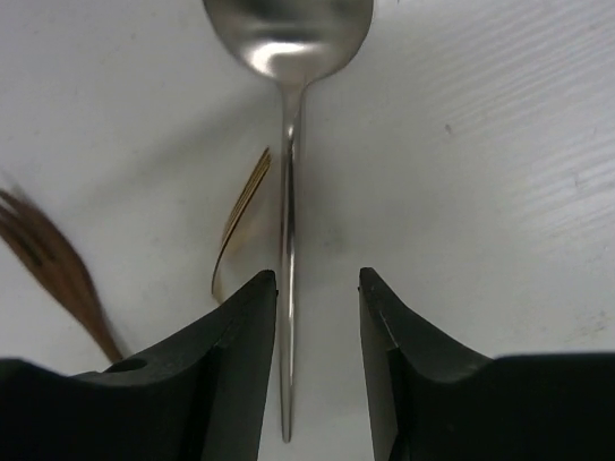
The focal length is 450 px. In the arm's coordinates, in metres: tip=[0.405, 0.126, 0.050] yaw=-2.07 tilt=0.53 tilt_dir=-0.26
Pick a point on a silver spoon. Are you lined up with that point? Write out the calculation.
Silver spoon: at (289, 8)
Going straight down, the gripper lands at: (327, 250)
Gap right in the picture ~ -0.007 m
Gap up in the picture ~ 0.083 m
Picture right, in the arm's axes = (cos(yaw), sin(yaw)) = (cos(-2.07), sin(-2.07)) = (-0.479, -0.878)
Picture up, in the arm's axes = (-sin(yaw), cos(yaw)) = (0.878, -0.479)
Move = gap right * picture right + gap up * picture up = -0.007 * (-0.479, -0.878) + 0.083 * (0.878, -0.479) = (0.076, -0.034) m
Target = tip + move = (0.405, 0.126) + (0.076, -0.034) = (0.481, 0.092) m
Distance to move = sqrt(0.076**2 + (-0.034)**2) = 0.083 m
Lined up (within 0.02 m)? 0.083 >= 0.02, so no
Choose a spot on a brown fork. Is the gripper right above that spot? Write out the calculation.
Brown fork: at (25, 228)
Going straight down, the gripper lands at: (327, 250)
Gap right in the picture ~ -0.123 m
Gap up in the picture ~ 0.006 m
Picture right, in the arm's axes = (cos(yaw), sin(yaw)) = (cos(-2.07), sin(-2.07)) = (-0.479, -0.878)
Picture up, in the arm's axes = (-sin(yaw), cos(yaw)) = (0.878, -0.479)
Move = gap right * picture right + gap up * picture up = -0.123 * (-0.479, -0.878) + 0.006 * (0.878, -0.479) = (0.064, 0.105) m
Target = tip + move = (0.405, 0.126) + (0.064, 0.105) = (0.469, 0.231) m
Distance to move = sqrt(0.064**2 + 0.105**2) = 0.123 m
Lined up (within 0.02 m)? 0.123 >= 0.02, so no
